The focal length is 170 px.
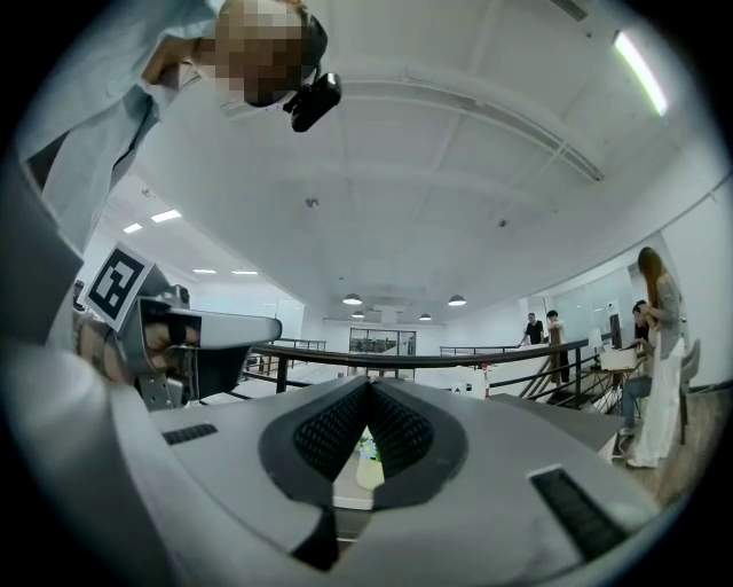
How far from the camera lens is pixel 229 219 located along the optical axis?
194.7 cm

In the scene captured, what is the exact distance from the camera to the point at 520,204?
242.7cm

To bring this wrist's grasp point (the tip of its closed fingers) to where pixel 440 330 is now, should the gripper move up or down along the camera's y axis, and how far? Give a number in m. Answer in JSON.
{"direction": "down", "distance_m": 1.844}

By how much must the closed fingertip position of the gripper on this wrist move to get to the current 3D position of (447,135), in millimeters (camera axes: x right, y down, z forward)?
(1035, -2061, 1580)

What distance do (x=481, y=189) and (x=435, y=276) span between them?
3319 millimetres

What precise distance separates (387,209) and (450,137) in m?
1.654

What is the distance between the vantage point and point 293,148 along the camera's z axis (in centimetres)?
193.4

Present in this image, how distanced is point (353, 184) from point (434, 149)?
136.7 centimetres

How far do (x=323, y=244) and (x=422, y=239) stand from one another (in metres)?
2.446

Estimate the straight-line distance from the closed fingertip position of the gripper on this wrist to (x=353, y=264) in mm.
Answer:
5126

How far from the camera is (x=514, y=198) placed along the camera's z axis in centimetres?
235.9

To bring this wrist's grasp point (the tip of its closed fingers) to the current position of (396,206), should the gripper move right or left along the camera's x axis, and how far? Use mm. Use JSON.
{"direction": "right", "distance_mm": 541}

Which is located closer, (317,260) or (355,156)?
(355,156)

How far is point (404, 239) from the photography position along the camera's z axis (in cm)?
392.7

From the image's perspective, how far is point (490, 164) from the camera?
1923 millimetres

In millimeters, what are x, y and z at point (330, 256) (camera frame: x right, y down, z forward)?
(-1078, -949, 4780)

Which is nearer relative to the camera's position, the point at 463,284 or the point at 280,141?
the point at 280,141

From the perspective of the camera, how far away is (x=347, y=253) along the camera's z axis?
4645mm

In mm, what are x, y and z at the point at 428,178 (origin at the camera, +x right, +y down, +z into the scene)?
(962, -1772, 2385)

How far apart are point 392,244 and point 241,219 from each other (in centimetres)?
322.4

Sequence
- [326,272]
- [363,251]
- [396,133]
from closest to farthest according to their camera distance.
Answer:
[396,133] → [363,251] → [326,272]

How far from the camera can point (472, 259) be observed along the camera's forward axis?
4365mm

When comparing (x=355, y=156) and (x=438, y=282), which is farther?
(x=438, y=282)

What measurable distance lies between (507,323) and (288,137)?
6.419 m

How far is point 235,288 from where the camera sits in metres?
5.635

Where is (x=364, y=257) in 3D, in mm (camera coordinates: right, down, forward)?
(-102, -903, 4765)

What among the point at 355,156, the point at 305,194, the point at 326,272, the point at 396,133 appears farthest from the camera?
the point at 326,272
